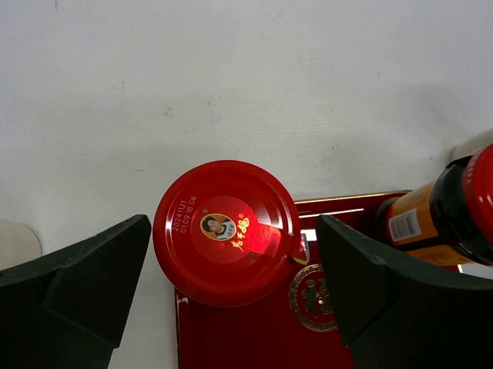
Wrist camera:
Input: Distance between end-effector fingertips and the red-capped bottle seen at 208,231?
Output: about 20 mm
